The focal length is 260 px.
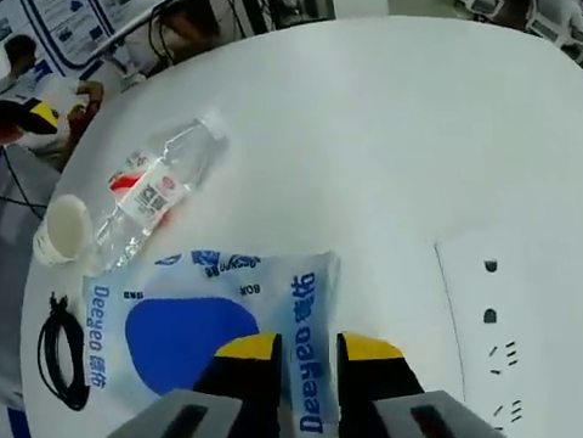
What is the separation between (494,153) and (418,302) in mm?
151

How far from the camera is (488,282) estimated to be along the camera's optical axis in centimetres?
12.3

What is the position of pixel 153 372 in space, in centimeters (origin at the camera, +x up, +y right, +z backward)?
(-10.7, -9.8, -13.6)

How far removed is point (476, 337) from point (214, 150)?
0.267 m

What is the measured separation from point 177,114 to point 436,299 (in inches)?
13.87

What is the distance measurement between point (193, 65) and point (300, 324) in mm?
484

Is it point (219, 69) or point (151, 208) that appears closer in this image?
point (151, 208)

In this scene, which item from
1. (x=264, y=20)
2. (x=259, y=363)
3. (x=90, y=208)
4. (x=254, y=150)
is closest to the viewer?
(x=259, y=363)

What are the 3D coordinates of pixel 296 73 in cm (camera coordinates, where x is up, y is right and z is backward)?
(18.2, 0.5, -28.4)

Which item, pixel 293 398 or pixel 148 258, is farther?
pixel 148 258

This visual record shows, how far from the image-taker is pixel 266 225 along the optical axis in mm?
183

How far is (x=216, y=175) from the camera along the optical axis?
222 millimetres

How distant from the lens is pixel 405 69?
248 millimetres

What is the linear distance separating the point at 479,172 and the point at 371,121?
0.106 meters

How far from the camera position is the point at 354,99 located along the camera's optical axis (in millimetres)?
234

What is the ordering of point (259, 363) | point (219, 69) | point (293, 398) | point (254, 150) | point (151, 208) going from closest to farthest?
1. point (259, 363)
2. point (293, 398)
3. point (151, 208)
4. point (254, 150)
5. point (219, 69)

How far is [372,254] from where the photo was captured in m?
0.154

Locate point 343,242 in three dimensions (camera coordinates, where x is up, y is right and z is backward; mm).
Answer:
(-15, 33, -163)

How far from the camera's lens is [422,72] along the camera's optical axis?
240 millimetres

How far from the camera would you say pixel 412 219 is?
0.522 feet

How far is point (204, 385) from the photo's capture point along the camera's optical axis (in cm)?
7.2

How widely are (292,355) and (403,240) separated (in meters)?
0.099

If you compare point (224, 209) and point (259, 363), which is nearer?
point (259, 363)
